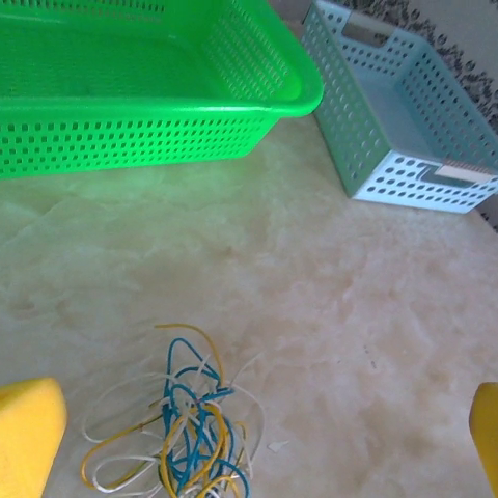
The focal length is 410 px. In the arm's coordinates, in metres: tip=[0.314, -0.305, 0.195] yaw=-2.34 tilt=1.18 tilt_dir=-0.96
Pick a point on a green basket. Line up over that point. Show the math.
Green basket: pixel (126, 135)
Where the gripper would land: below the image
Offset right in the image ≈ -0.060 m
Offset up in the image ≈ 0.216 m
Image right, in the arm's axes = (cos(yaw), sin(yaw)) = (cos(-2.34), sin(-2.34)) = (-0.696, -0.718)
Image up, in the arm's axes = (-sin(yaw), cos(yaw)) = (0.718, -0.696)
Move = offset right × image right + offset up × image up = -0.060 × (-0.696, -0.718) + 0.216 × (0.718, -0.696) = (0.197, -0.107) m
Goal = tip + move = (0.314, -0.305) + (0.197, -0.107) = (0.511, -0.412) m
Distance to move = √(0.197² + (-0.107)²) = 0.224 m
Lined up before the move (within 0.02 m)? 0.224 ≥ 0.02, so no
